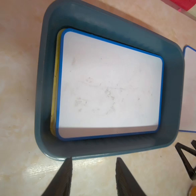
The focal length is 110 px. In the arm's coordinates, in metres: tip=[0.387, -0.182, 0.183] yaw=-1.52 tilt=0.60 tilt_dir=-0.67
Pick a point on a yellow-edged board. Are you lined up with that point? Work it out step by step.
Yellow-edged board: at (54, 97)
Going straight down, the gripper lands at: (65, 123)
Offset right in the picture ≈ -0.019 m
Offset up in the picture ≈ 0.049 m
Picture right, in the arm's axes = (cos(yaw), sin(yaw)) = (cos(-1.52), sin(-1.52)) = (0.051, -0.999)
Picture up, in the arm's axes = (-sin(yaw), cos(yaw)) = (0.999, 0.051)
Move = offset right × picture right + offset up × picture up = -0.019 × (0.051, -0.999) + 0.049 × (0.999, 0.051) = (0.048, 0.021) m
Goal = tip + move = (0.387, -0.182) + (0.048, 0.021) = (0.435, -0.161) m
Length of the move = √(0.048² + 0.021²) = 0.052 m
Lined up (within 0.02 m)? 0.052 ≥ 0.02, so no
